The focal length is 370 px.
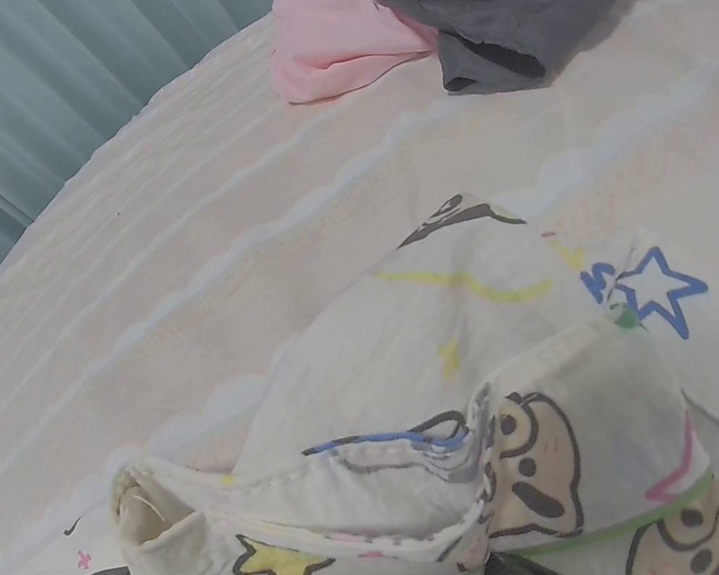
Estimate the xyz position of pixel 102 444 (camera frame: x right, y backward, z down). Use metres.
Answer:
(-0.116, -0.133, 0.066)

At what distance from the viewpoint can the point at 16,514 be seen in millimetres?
132

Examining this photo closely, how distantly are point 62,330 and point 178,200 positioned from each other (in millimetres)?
136

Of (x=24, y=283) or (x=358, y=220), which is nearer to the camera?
(x=358, y=220)

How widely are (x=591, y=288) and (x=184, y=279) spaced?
0.573 ft

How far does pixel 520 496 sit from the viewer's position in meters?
0.070

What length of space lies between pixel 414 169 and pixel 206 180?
0.164 m

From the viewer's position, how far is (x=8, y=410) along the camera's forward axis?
0.702 ft

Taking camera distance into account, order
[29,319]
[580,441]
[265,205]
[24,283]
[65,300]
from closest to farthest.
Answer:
[580,441], [265,205], [65,300], [29,319], [24,283]

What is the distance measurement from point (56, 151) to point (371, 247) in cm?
146.7

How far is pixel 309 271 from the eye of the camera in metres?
0.142

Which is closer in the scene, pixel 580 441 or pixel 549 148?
pixel 580 441

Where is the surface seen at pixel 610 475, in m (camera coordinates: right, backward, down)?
(0.056, -0.067, 0.036)

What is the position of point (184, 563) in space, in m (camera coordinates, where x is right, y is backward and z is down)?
(-0.038, -0.061, 0.059)

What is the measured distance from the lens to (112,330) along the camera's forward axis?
0.190m

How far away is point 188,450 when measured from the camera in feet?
0.366

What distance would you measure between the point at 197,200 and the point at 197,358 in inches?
5.52

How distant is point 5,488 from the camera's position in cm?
15.2

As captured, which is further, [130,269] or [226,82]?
[226,82]

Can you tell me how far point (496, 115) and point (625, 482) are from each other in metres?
0.148

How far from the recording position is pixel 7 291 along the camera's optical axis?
497 mm

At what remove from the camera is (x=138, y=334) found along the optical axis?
17.2 cm

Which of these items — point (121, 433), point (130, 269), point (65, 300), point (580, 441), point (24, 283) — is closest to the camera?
point (580, 441)
